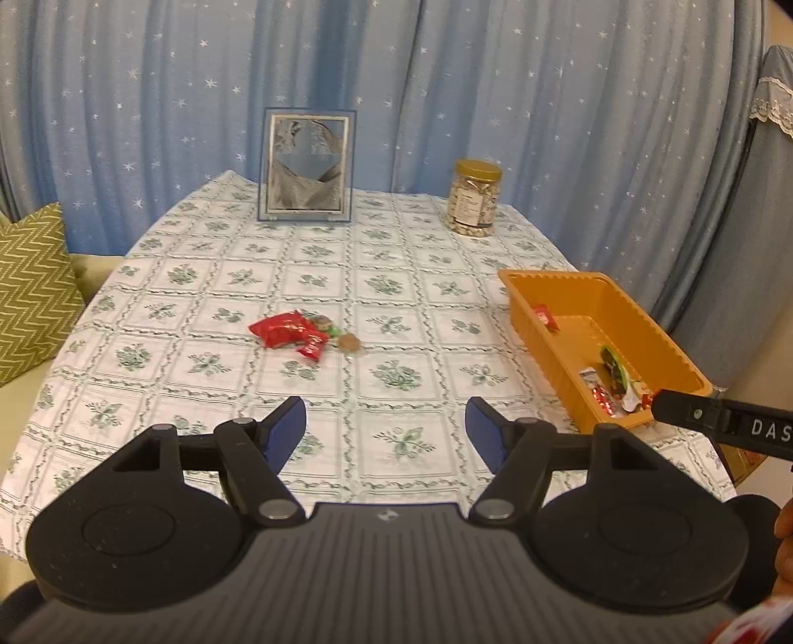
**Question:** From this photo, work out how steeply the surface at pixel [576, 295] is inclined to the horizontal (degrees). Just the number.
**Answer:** 72

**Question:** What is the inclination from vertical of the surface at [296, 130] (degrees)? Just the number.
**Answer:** 23

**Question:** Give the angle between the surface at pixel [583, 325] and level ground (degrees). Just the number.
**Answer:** 3

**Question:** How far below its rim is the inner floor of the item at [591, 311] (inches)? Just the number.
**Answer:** 2.6

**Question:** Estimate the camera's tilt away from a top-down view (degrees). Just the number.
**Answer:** 52

